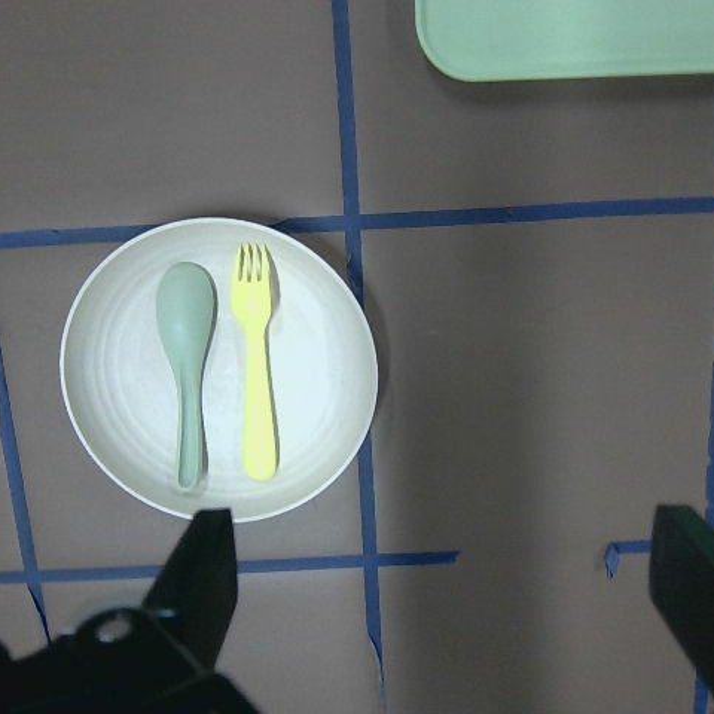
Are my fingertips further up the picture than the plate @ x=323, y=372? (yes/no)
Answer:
No.
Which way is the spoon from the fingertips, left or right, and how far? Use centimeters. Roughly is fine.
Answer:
The lateral offset of the spoon from the gripper fingertips is 15 centimeters to the left.
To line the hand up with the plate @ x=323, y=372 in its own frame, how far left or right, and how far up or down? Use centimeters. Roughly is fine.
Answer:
Aligning the claw with the plate @ x=323, y=372 in the gripper's frame takes 6 centimeters to the left and 4 centimeters down.
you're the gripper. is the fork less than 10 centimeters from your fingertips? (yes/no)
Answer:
No
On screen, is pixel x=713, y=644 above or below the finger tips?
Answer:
Pixel x=713, y=644 appears below the finger tips in the image.
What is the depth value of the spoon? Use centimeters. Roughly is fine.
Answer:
The spoon sits 45 centimeters from the camera.
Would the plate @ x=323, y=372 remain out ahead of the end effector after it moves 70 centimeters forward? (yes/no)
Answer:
No
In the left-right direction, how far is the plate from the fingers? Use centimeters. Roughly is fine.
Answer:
The lateral shift required before the jaws line up with the plate is 6 centimeters to the left.
